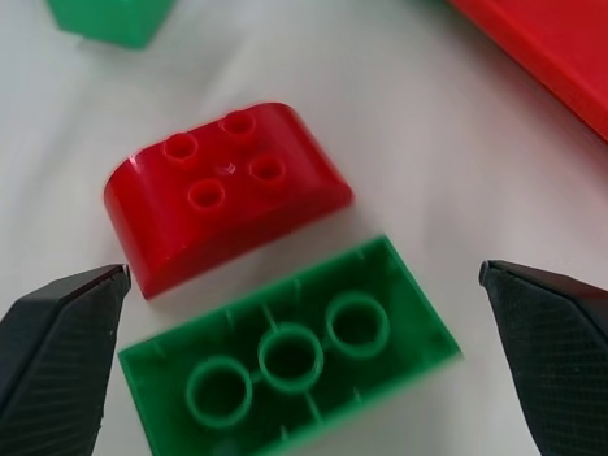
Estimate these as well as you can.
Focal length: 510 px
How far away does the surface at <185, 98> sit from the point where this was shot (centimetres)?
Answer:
16.8 centimetres.
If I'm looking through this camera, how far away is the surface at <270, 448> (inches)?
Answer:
3.9 inches.
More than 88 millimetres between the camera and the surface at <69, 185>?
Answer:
Yes.
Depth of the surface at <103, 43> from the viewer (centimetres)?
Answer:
18.0 centimetres.
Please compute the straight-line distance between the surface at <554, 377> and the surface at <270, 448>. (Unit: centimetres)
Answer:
5.4 centimetres.
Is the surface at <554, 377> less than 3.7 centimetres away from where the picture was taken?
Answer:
No.
